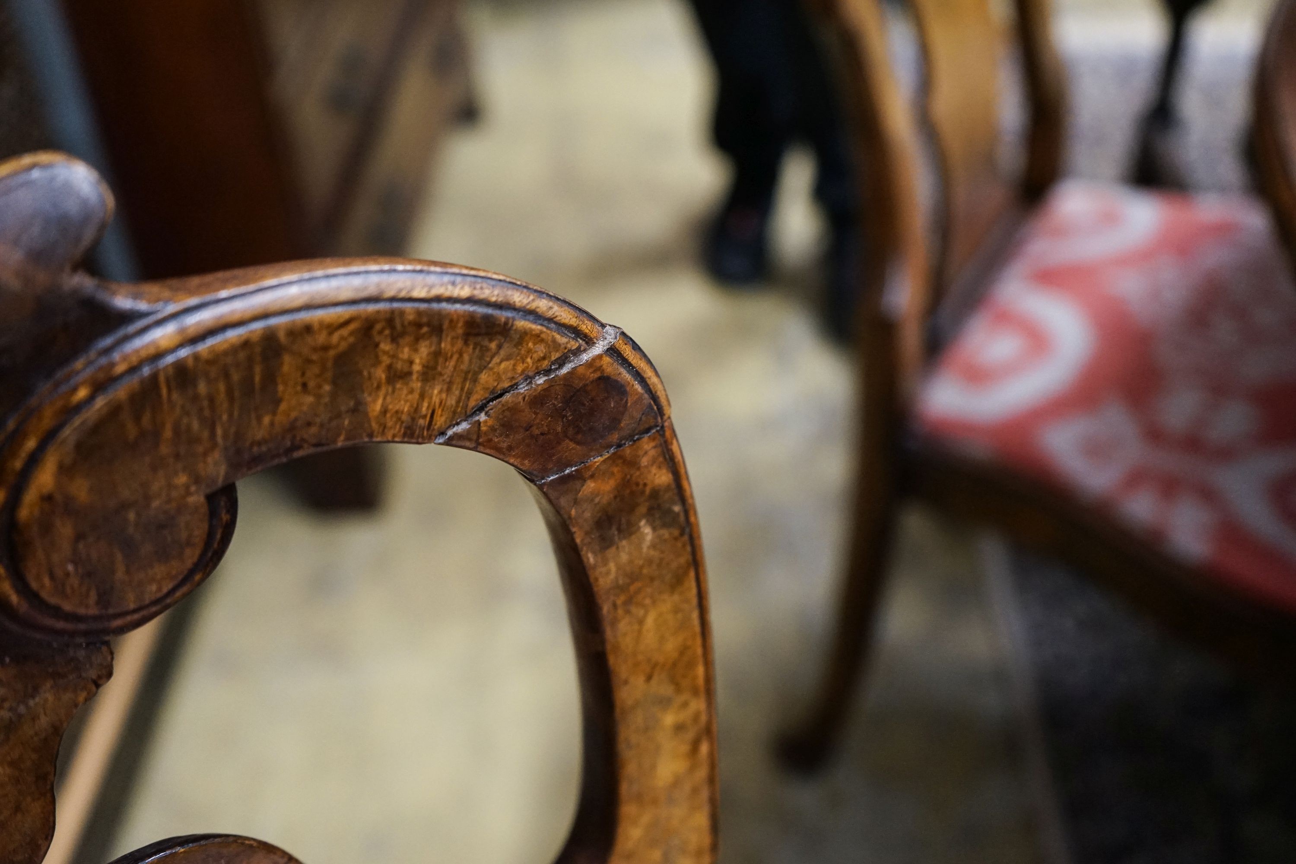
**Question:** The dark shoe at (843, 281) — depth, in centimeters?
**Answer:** ~238cm

